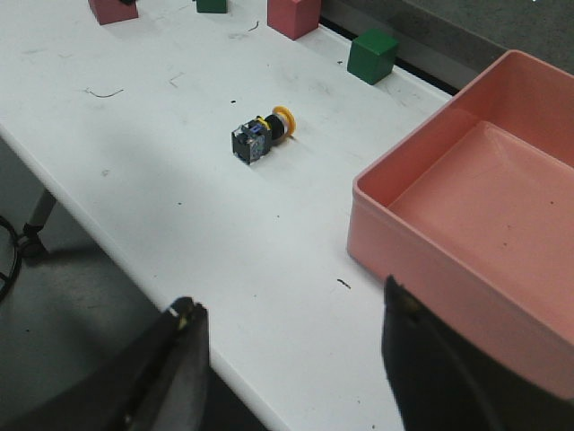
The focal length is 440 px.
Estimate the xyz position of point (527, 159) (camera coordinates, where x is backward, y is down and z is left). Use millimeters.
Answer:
(-551, -56, -301)

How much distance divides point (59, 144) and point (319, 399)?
0.403 meters

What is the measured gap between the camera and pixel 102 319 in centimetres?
114.7

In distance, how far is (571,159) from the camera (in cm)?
54.0

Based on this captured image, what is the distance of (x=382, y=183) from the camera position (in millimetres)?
436

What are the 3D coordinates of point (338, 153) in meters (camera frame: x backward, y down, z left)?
(-0.546, -0.064, -0.067)

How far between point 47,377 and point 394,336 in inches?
46.25

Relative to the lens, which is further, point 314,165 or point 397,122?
point 397,122

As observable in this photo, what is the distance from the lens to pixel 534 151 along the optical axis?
560 millimetres

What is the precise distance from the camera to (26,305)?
1158 mm

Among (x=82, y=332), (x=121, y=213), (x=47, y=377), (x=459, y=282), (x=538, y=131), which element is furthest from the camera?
(x=82, y=332)

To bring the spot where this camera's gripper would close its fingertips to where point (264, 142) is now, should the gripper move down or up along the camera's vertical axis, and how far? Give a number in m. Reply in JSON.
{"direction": "up", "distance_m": 0.106}

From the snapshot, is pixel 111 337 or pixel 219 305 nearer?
pixel 219 305

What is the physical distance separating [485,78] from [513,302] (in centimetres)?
28.0

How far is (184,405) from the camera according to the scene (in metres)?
0.095

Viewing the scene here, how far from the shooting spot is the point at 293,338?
39.8cm

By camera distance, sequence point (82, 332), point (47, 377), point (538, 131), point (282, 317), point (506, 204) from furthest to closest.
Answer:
point (82, 332) → point (47, 377) → point (538, 131) → point (506, 204) → point (282, 317)

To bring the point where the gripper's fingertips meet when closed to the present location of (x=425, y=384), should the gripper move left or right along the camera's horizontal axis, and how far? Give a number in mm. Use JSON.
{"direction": "right", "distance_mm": 24}

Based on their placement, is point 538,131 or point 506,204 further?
point 538,131

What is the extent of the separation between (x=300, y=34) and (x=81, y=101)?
339mm

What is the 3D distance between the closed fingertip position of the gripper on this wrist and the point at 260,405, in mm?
282

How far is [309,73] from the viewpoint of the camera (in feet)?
2.108

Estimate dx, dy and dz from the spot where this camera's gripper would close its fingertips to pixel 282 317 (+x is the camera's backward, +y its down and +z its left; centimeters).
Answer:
(-29.3, 7.2, 0.4)

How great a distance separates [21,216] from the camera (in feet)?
4.296

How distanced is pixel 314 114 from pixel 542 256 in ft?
1.027

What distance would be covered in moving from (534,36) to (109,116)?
0.540 meters

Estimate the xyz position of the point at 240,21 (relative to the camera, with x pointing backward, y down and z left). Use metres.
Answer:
(-0.712, -0.293, 0.070)
